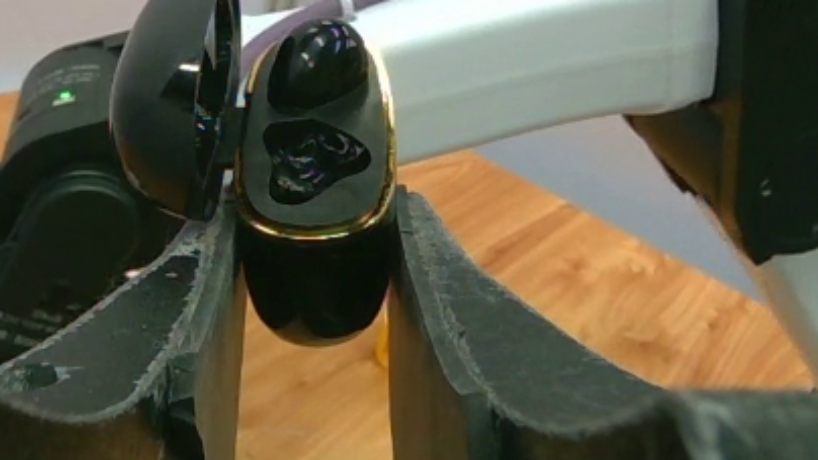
For a two-finger grasp, how wide is the black earbud at pixel (322, 53)? Reply in plain English.
Answer:
I'd estimate 0.6 inches.
what is distance of the black earbud at pixel (322, 53) to the camera
Reply in plain English.
Answer:
Roughly 5.2 inches from the viewpoint.
